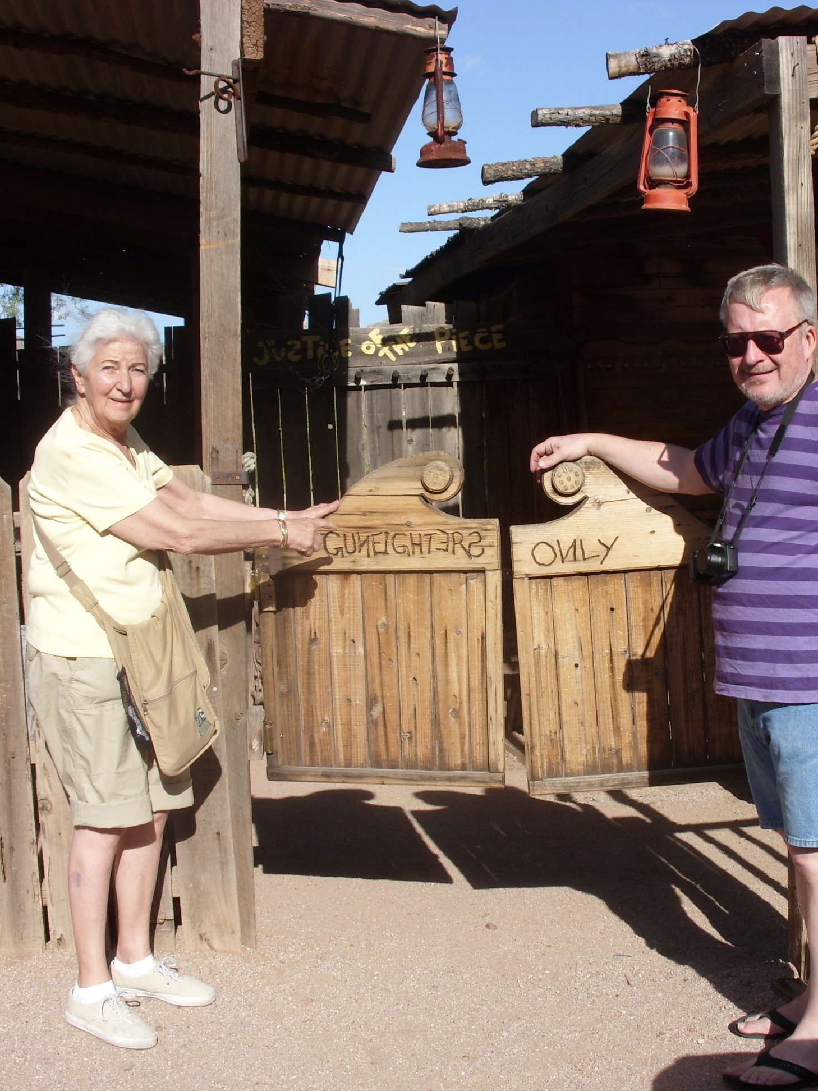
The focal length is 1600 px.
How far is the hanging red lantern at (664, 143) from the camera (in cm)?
375.0
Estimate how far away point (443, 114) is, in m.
3.82
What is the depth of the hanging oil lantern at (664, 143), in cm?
375.0
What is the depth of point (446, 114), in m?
3.82
